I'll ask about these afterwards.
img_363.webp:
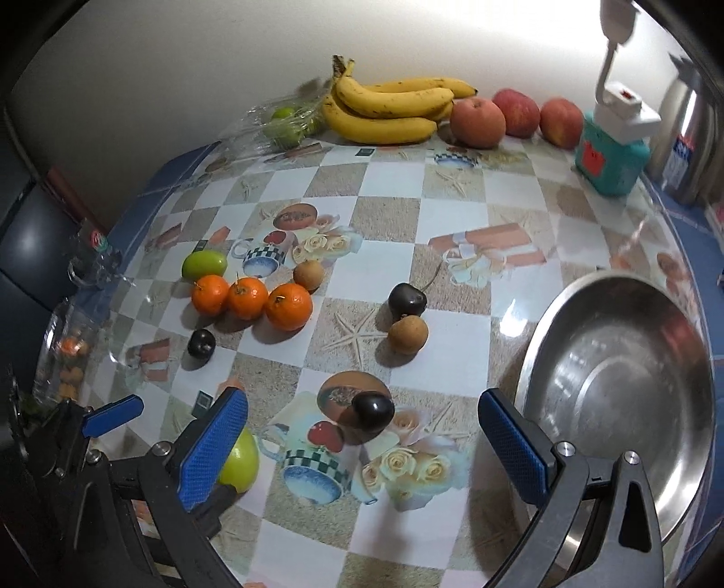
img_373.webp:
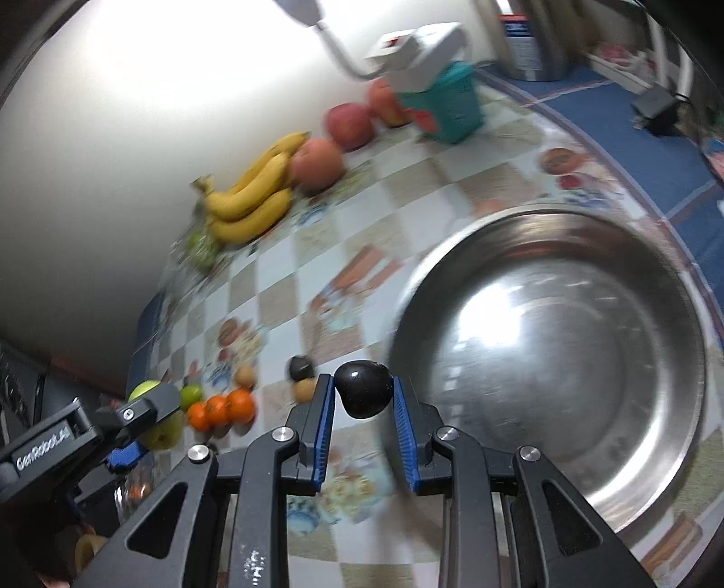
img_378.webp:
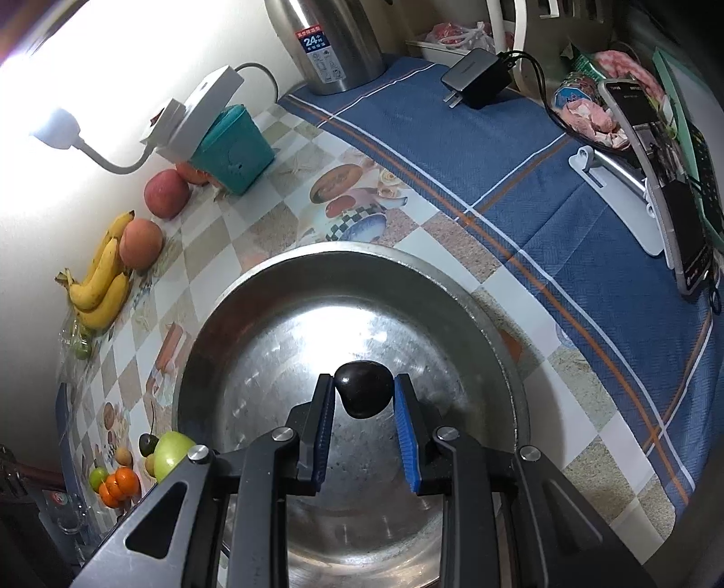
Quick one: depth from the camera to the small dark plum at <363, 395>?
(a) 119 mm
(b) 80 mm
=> a
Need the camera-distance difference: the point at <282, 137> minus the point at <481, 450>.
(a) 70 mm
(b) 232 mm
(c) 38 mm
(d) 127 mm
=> b
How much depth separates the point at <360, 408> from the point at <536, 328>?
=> 20 mm.
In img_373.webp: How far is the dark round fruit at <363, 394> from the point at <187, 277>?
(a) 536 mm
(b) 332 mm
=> a
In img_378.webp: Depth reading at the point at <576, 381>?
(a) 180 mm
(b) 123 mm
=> b
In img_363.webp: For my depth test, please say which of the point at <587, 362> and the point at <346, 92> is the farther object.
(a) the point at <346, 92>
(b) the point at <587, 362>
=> a
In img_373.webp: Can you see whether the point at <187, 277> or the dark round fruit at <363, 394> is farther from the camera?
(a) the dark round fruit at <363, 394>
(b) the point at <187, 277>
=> b
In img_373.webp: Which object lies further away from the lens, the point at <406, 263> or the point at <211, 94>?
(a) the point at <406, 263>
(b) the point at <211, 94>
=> b
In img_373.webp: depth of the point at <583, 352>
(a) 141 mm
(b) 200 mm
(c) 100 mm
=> a
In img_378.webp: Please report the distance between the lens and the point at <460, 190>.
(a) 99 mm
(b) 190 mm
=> b
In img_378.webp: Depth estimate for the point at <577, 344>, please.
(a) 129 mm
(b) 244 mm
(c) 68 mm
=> a
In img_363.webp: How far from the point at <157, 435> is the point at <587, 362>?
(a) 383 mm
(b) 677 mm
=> a
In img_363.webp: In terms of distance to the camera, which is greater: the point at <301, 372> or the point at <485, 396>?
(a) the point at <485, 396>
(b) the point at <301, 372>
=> b
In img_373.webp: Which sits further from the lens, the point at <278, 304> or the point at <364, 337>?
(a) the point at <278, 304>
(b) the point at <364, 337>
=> a
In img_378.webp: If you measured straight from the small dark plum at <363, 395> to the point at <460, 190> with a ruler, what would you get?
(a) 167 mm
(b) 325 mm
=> a
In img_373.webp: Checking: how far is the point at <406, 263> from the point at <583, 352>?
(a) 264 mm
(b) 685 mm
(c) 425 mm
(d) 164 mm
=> d
